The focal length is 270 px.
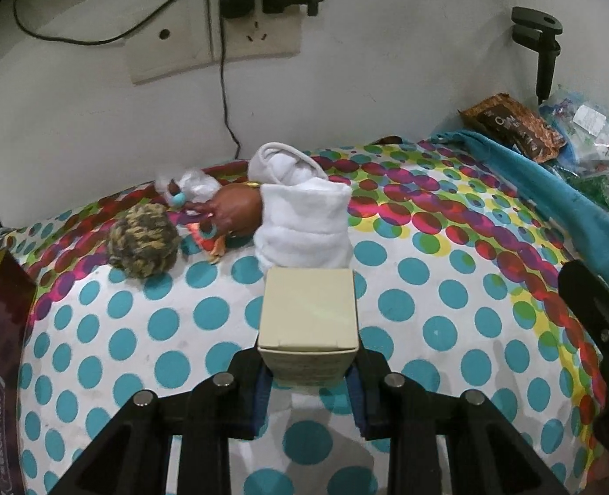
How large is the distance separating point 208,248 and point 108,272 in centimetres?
9.8

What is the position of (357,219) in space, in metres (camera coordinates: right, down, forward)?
(0.043, -0.023, 0.216)

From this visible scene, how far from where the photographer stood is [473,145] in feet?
0.97

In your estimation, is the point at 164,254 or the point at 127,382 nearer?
the point at 127,382

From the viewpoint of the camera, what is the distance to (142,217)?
5.88 inches

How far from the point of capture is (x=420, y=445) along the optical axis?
0.153ft

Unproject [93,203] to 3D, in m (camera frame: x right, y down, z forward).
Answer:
(-0.252, -0.055, 0.247)

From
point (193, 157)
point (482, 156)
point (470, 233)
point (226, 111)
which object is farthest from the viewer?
point (482, 156)

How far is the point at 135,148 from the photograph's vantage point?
0.24 metres

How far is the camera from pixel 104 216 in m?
0.23

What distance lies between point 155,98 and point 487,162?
407mm

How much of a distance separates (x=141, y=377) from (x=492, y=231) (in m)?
0.30

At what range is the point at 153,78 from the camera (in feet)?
0.63

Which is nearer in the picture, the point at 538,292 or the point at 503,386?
the point at 503,386

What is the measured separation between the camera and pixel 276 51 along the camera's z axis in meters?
0.21

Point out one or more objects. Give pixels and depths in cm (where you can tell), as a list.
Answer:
- brown snack packet (517, 126): 24.4 cm
- teal cloth (545, 181)
- spotted cloth (445, 304): 15.9 cm
- small cream box (308, 317): 7.7 cm
- mottled yarn ball (144, 240): 14.9 cm
- rolled white towel (304, 225): 13.9 cm

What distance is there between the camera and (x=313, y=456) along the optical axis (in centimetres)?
10.2

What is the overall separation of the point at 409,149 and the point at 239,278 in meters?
0.26
